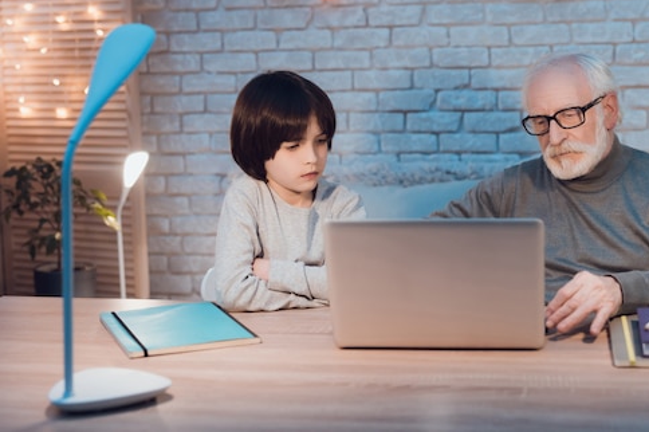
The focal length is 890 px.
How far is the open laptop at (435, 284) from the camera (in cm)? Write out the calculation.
Edges: (328, 284), (544, 284)
Actual size ≈ 32.7 cm
Size in pixels = 544 - 328 = 216 px
Distance = focal length * actual size / size in pixels = 890 * 32.7 / 216 = 134.7 cm
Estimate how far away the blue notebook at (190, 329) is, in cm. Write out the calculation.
Edges: (100, 315), (260, 341)
Actual size ≈ 28.2 cm
Size in pixels = sqrt((260 - 100)^2 + (341 - 315)^2) = 162 px
Distance = focal length * actual size / size in pixels = 890 * 28.2 / 162 = 154.9 cm
